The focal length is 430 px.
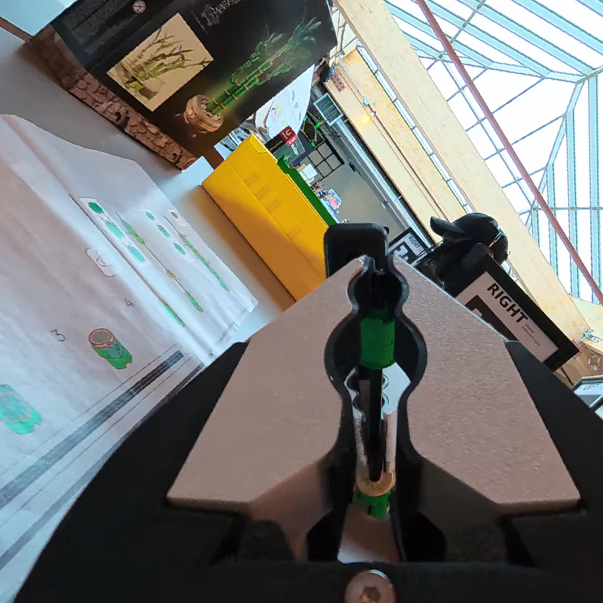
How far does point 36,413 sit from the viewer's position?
0.515 feet

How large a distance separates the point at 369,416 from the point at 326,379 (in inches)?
3.88

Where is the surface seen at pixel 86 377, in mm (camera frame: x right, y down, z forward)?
(-78, 29, 184)

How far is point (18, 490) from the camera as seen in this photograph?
5.33 inches

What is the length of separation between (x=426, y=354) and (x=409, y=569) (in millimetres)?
46

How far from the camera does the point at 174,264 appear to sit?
0.342 m

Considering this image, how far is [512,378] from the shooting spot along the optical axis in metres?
0.079

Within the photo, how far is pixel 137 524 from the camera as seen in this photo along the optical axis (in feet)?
0.222

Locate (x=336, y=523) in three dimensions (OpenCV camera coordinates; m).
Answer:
(0.022, 0.121, 0.233)

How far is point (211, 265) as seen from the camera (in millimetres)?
422

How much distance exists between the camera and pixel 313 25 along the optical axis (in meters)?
0.502

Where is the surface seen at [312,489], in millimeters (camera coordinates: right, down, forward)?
(3, 30, 70)

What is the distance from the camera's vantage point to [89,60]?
0.414m

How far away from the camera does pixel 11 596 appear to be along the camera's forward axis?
0.117 m
